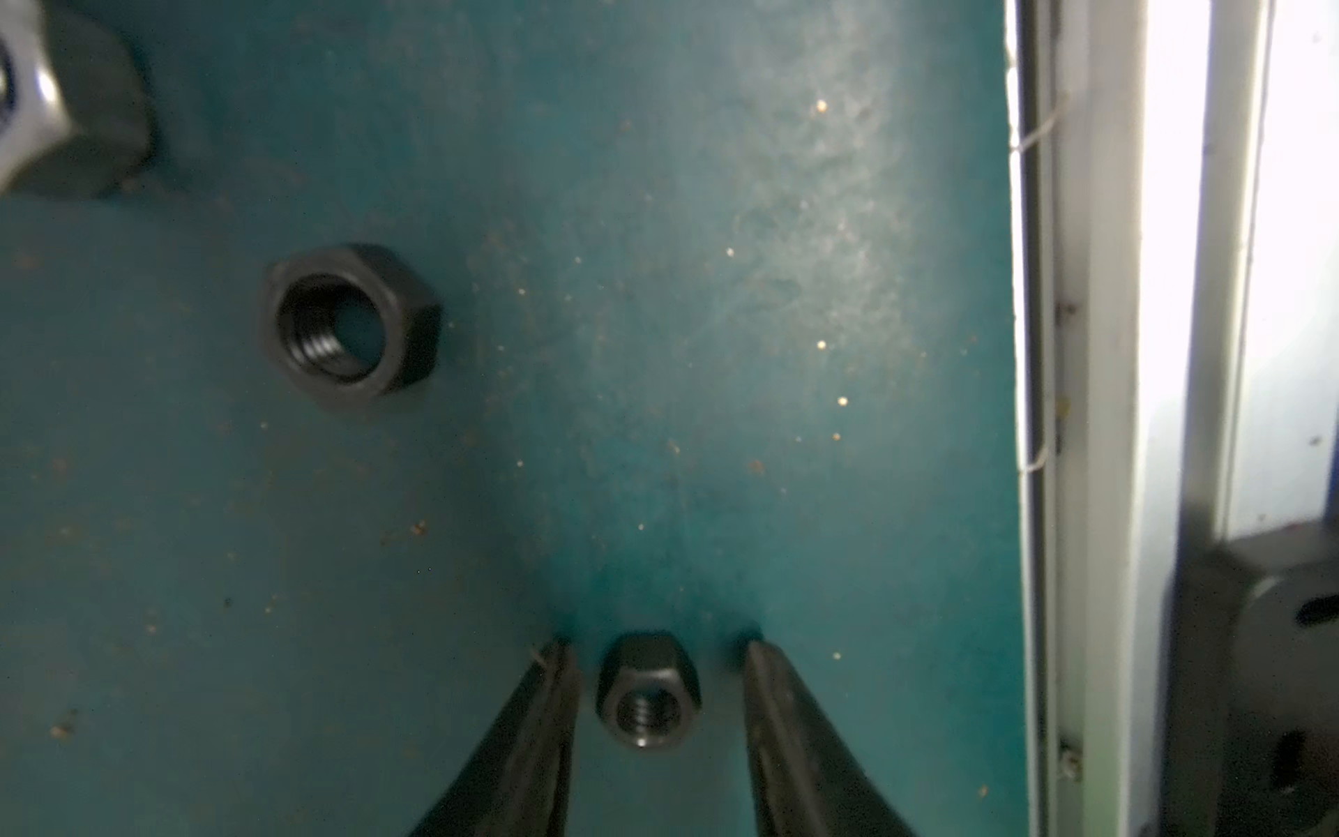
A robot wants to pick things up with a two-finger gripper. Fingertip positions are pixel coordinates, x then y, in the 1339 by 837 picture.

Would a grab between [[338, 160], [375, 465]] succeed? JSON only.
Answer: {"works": true}

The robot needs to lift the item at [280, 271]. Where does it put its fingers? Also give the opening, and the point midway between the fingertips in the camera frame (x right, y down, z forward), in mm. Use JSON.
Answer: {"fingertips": [[307, 165], [407, 461]], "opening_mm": 44, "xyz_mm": [-47, -12, 74]}

